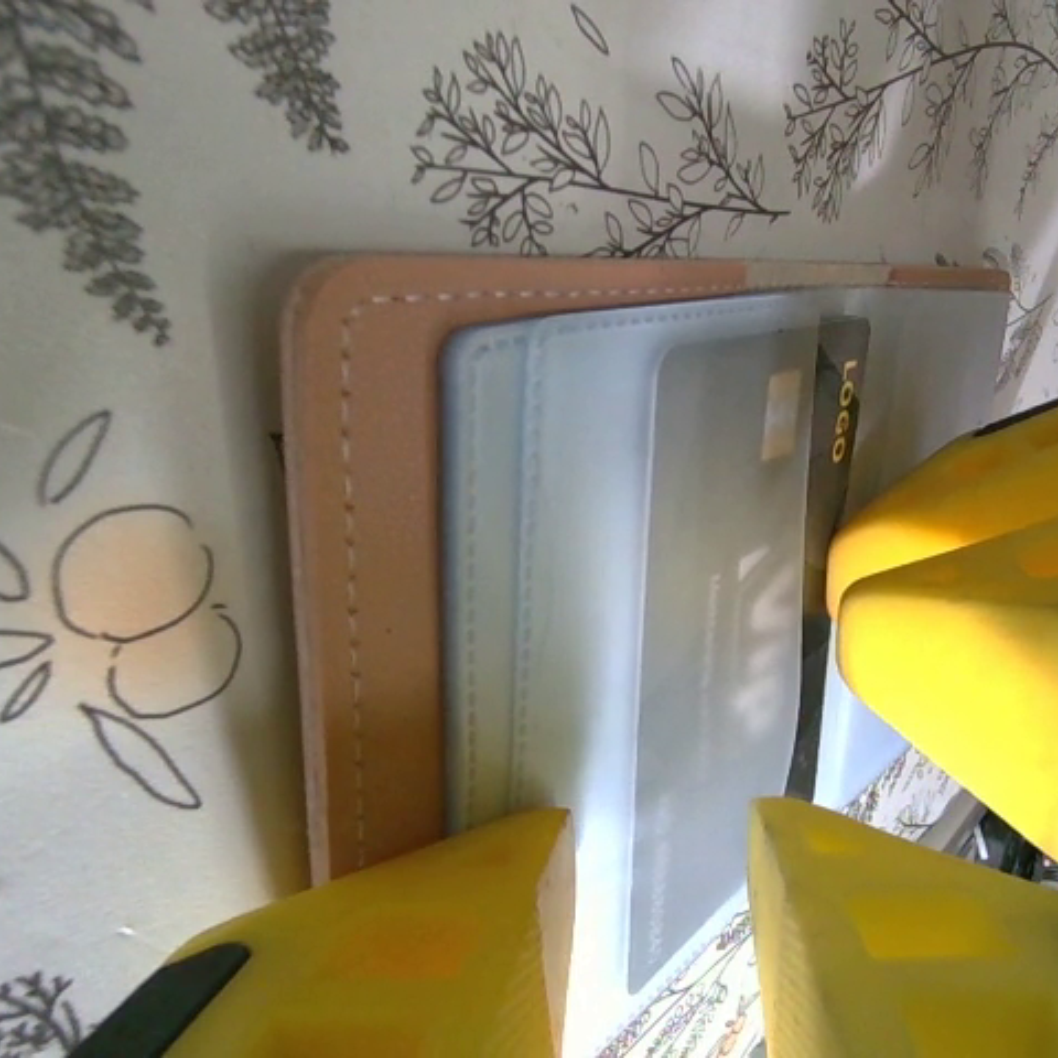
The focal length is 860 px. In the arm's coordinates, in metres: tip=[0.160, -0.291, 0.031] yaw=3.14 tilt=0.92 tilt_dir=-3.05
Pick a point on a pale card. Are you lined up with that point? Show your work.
Pale card: at (728, 662)
Spot straight below the gripper: (595, 810)
Gap right in the picture: about 0.026 m
Gap up in the picture: about 0.007 m
Picture right, in the arm's axes = (cos(yaw), sin(yaw)) = (cos(3.14), sin(3.14)) = (-1.000, 0.002)
Picture up, in the arm's axes = (-sin(yaw), cos(yaw)) = (-0.002, -1.000)
Move = gap right * picture right + gap up * picture up = 0.026 * (-1.000, 0.002) + 0.007 * (-0.002, -1.000) = (-0.026, -0.007) m
Goal = tip + move = (0.160, -0.291) + (-0.026, -0.007) = (0.134, -0.298) m
Length of the move = sqrt((-0.026)^2 + (-0.007)^2) = 0.027 m
Lined up (within 0.02 m)? 0.027 >= 0.02, so no
